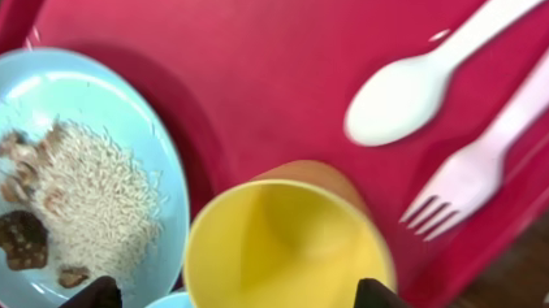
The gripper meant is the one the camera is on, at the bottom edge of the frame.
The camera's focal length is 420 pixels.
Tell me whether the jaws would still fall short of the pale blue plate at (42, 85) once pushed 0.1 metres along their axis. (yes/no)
yes

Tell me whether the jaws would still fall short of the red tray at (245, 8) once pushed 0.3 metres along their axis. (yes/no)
no

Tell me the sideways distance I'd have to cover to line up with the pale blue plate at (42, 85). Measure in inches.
left: 4.9 inches

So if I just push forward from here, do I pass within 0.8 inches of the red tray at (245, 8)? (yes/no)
no

